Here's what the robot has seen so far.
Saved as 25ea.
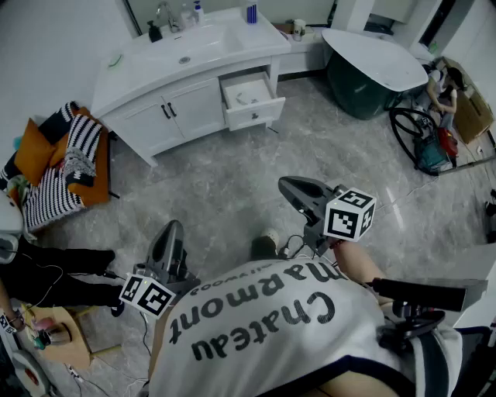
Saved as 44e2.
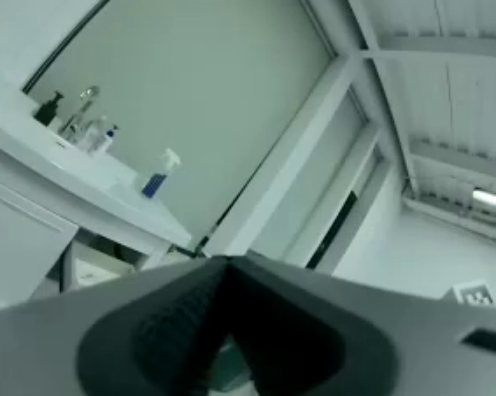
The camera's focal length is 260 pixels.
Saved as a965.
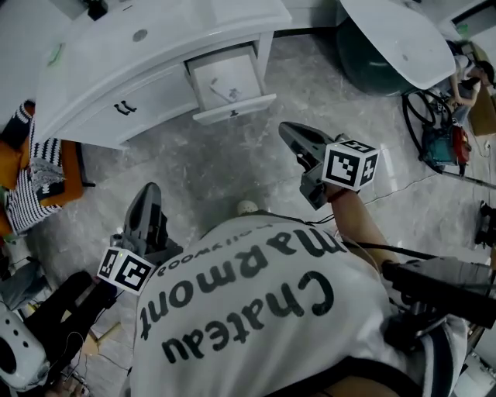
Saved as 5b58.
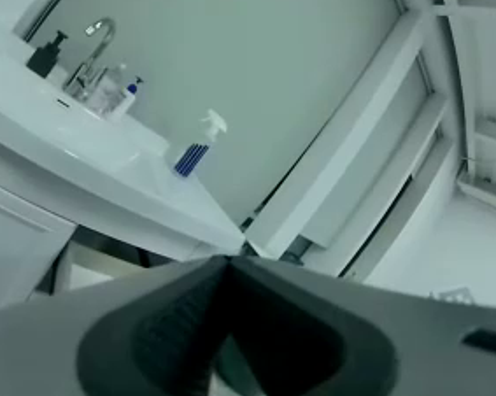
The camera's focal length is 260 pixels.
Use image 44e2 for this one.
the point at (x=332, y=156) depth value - 2.70m
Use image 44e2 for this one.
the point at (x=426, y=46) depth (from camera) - 1.68m
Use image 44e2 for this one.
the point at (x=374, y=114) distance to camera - 2.75m
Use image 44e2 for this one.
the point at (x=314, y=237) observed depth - 2.72m
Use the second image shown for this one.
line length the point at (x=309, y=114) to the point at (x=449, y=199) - 3.58m
